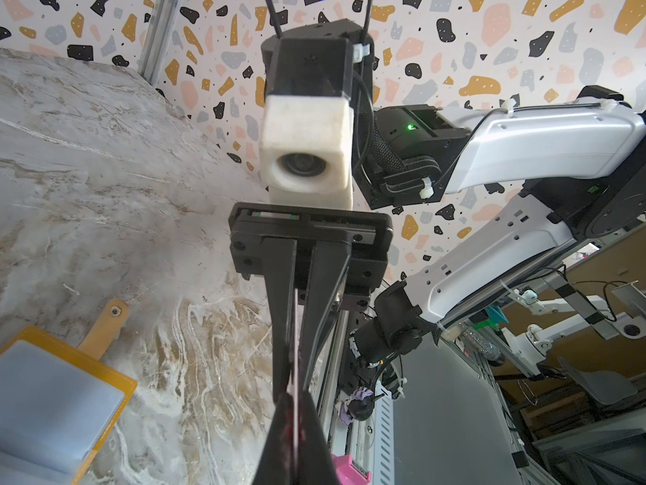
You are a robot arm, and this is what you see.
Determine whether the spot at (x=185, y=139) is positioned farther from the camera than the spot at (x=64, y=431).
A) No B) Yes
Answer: B) Yes
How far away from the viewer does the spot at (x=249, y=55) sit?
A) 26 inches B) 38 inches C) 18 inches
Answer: A) 26 inches
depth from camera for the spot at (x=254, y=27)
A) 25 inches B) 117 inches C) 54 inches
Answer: A) 25 inches
